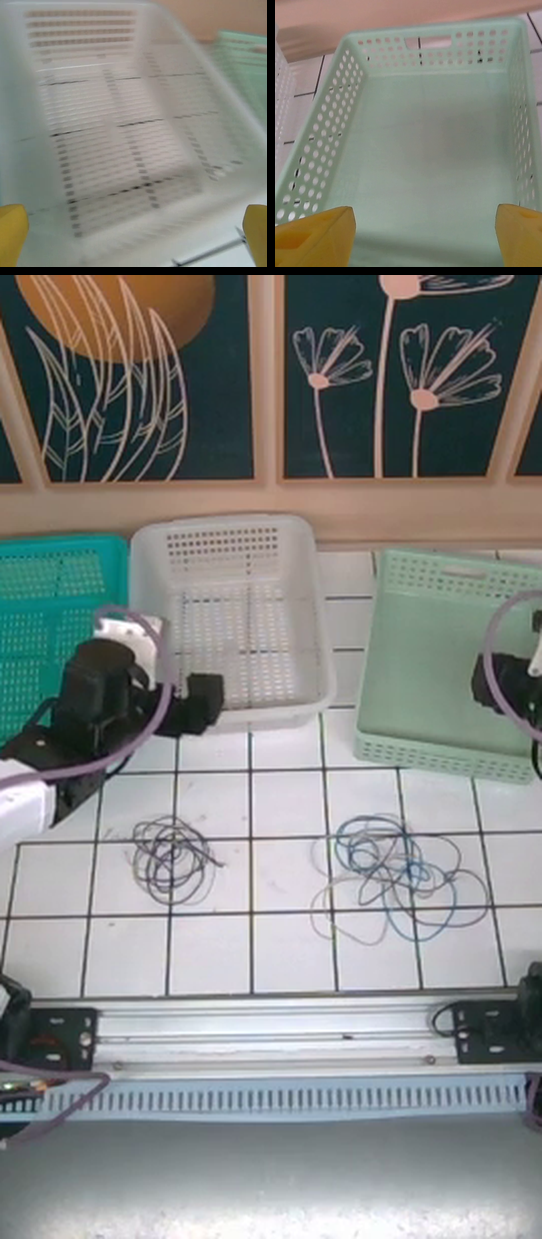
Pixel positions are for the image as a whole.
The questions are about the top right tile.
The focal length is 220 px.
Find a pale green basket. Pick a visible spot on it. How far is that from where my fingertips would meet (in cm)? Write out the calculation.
Where the fingertips would meet: pixel (425, 216), depth ≈ 9.3 cm
Pale green basket: pixel (431, 28), depth ≈ 29.6 cm
Ahead = object depth − fingertip depth = 29.6 − 9.3 = 20.3 cm
Right of the fingertips ≈ 1.4 cm
Down from the fingertips ≈ -18.0 cm
Straight-line distance = √(ahead² + right² + down²) = √(20.3² + 1.4² + (-18.0)²) = 27.2 cm
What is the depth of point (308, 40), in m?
0.458
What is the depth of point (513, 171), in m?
0.256
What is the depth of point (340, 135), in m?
0.317
